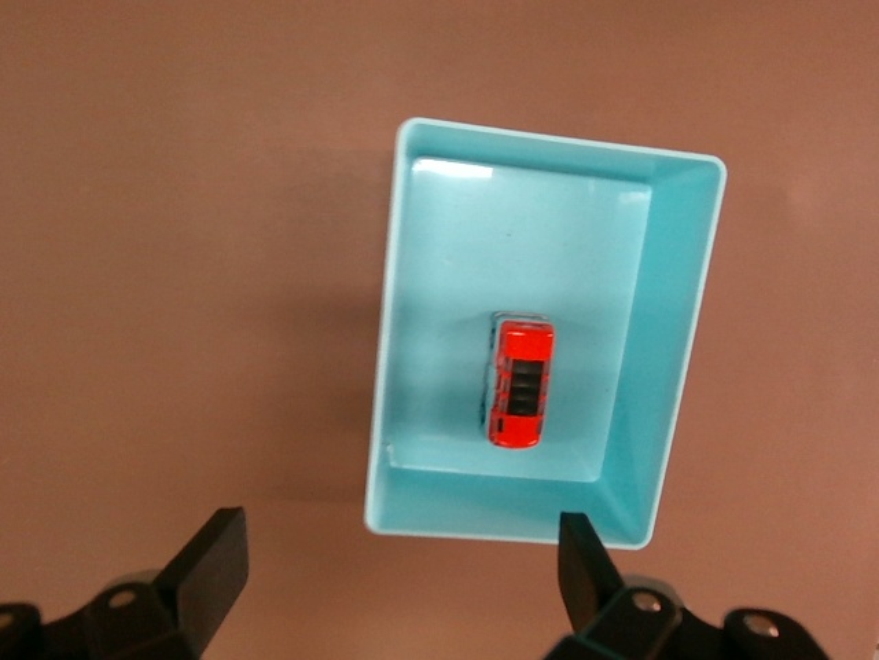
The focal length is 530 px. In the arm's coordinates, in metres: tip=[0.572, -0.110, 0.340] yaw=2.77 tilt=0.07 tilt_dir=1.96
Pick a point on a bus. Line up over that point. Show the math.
Bus: at (522, 382)
Spot straight below the gripper: (409, 335)
Offset right in the picture ≈ 0.095 m
Offset up in the picture ≈ -0.033 m
Picture right, in the arm's axes = (cos(yaw), sin(yaw)) = (cos(2.77), sin(2.77)) = (-0.932, 0.363)
Picture up, in the arm's axes = (-sin(yaw), cos(yaw)) = (-0.363, -0.932)
Move = offset right × picture right + offset up × picture up = 0.095 × (-0.932, 0.363) + (-0.033) × (-0.363, -0.932) = (-0.077, 0.065) m
New position = tip + move = (0.572, -0.110) + (-0.077, 0.065) = (0.495, -0.045) m
Length of the move = √((-0.077)² + 0.065²) = 0.101 m
Lined up before the move (within 0.02 m)? 0.101 ≥ 0.02, so no
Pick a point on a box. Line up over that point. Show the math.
Box: at (662, 356)
Spot straight below the gripper: (409, 335)
Offset right in the picture ≈ 0.208 m
Offset up in the picture ≈ -0.009 m
Picture right, in the arm's axes = (cos(yaw), sin(yaw)) = (cos(2.77), sin(2.77)) = (-0.932, 0.363)
Picture up, in the arm's axes = (-sin(yaw), cos(yaw)) = (-0.363, -0.932)
Move = offset right × picture right + offset up × picture up = 0.208 × (-0.932, 0.363) + (-0.009) × (-0.363, -0.932) = (-0.191, 0.084) m
New position = tip + move = (0.572, -0.110) + (-0.191, 0.084) = (0.381, -0.026) m
Length of the move = √((-0.191)² + 0.084²) = 0.209 m
Lined up before the move (within 0.02 m)? 0.209 ≥ 0.02, so no
